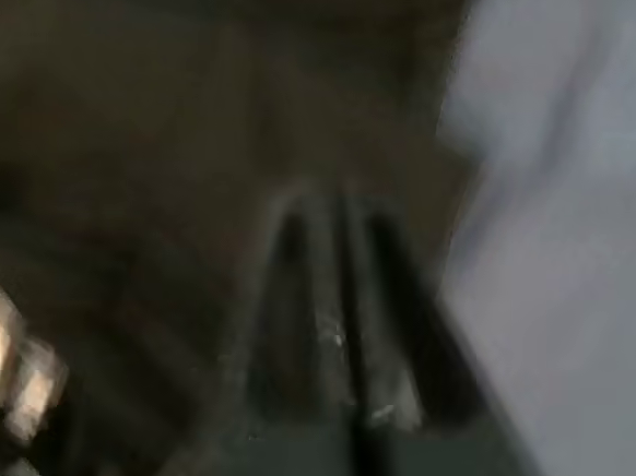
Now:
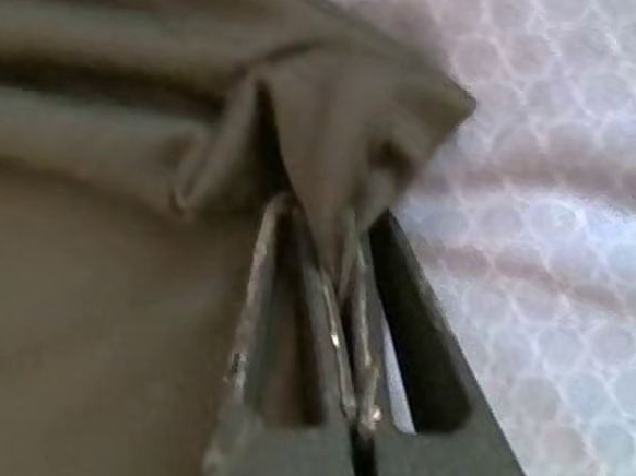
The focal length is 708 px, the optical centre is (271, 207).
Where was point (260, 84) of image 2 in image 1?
out of view
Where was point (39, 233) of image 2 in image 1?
out of view
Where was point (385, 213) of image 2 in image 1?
on the gripper
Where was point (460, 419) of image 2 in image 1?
on the gripper
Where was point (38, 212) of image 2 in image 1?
out of view
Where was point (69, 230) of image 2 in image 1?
out of view
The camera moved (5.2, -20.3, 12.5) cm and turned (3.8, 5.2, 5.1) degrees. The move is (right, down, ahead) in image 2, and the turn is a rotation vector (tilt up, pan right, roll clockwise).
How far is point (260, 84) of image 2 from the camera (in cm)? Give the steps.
Match in image 1: out of view, so can't triangulate
Depth ≈ 11.5 cm
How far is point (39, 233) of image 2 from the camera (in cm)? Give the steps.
Match in image 1: out of view, so can't triangulate
Depth ≈ 13.0 cm
